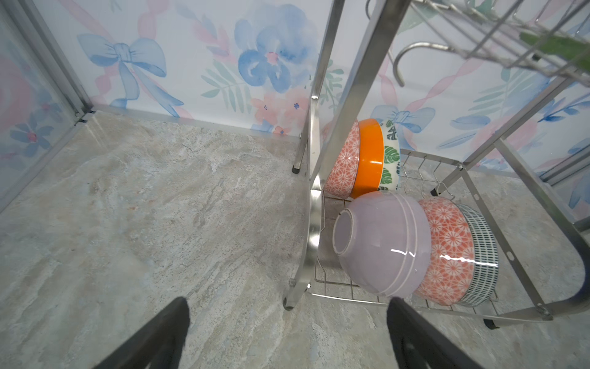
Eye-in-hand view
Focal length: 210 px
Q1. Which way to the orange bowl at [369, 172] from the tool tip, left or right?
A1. Right.

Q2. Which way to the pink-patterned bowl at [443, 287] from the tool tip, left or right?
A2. Right.

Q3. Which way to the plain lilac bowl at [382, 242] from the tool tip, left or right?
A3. Right.

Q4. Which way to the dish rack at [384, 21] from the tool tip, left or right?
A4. Right.

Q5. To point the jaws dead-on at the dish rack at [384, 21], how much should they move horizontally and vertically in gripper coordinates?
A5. Right 1.7 in, up 4.3 in.

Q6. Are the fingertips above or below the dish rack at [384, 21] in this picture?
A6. Below.

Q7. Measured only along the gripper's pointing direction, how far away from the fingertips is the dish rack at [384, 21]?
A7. 2.0 in.

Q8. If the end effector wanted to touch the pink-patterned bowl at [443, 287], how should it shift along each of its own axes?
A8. Right 6.0 in, down 3.4 in, forward 3.1 in.

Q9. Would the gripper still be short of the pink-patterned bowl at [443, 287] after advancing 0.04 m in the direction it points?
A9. Yes.

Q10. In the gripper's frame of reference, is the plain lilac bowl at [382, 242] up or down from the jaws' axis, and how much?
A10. Down 1.7 in.

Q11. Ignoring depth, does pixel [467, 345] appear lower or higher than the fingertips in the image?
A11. Lower.

